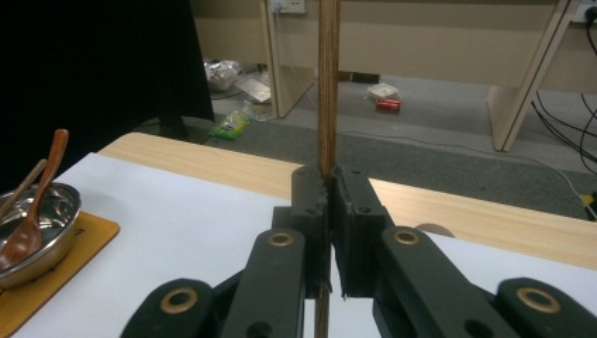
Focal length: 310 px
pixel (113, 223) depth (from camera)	367mm
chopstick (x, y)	(327, 85)
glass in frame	0
